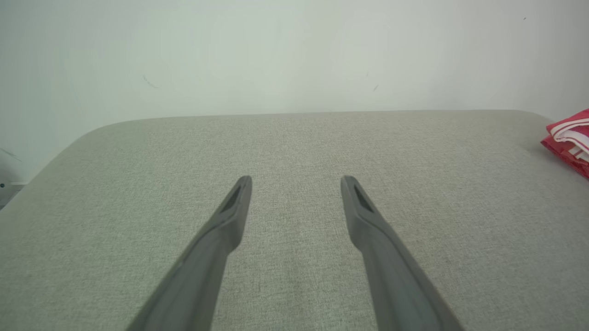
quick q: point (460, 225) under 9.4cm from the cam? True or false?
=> False
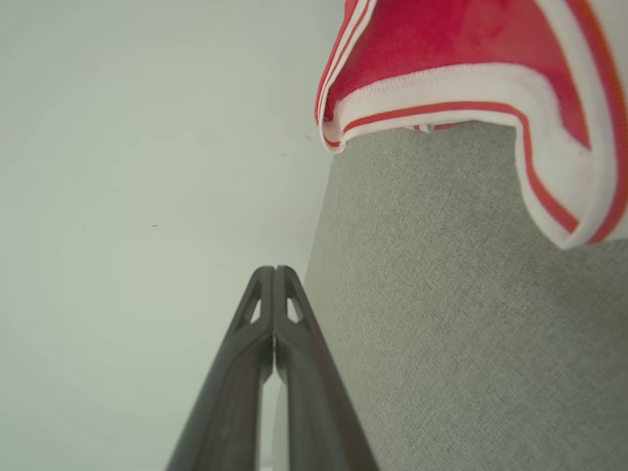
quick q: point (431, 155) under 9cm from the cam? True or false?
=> False
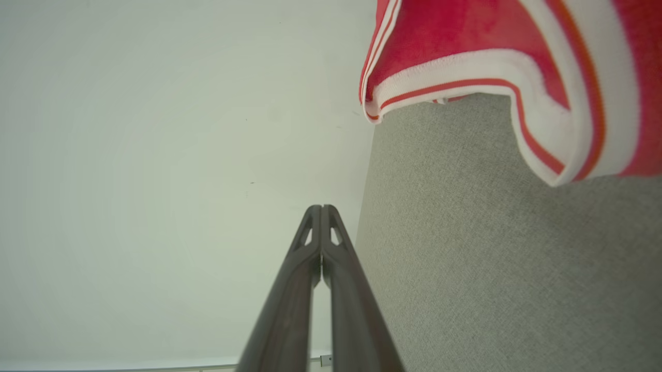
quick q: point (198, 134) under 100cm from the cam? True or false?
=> True
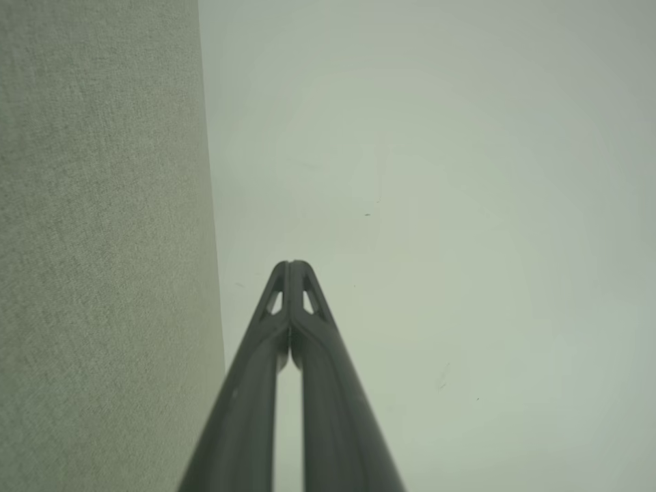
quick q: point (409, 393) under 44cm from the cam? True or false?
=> False
